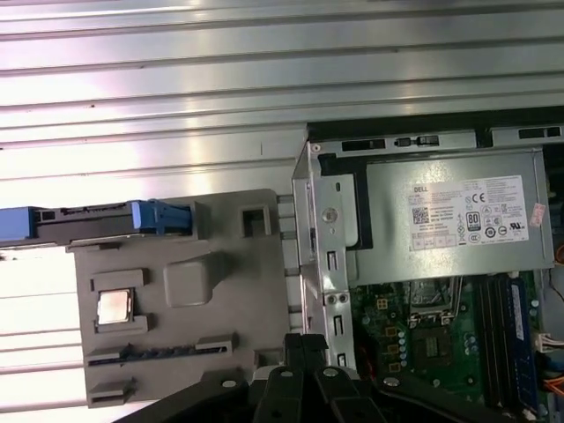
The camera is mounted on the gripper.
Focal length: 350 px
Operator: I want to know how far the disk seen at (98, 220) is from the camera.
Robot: About 8.7 inches
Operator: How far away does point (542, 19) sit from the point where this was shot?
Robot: About 15.7 inches
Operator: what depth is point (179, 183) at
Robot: About 15.0 inches
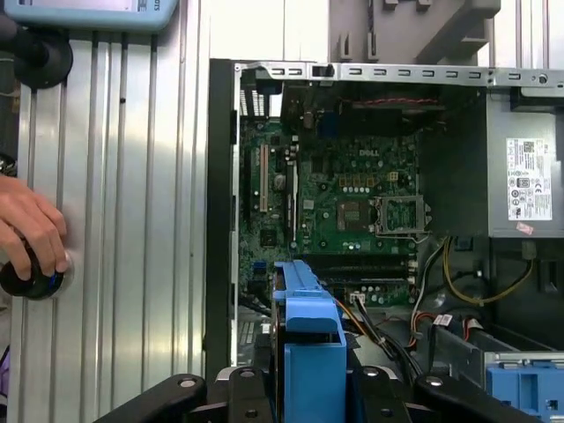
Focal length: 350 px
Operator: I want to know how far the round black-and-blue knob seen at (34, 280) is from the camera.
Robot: About 16.3 inches
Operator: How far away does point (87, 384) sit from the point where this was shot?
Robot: About 18.1 inches
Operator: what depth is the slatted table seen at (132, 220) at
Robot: About 18.5 inches
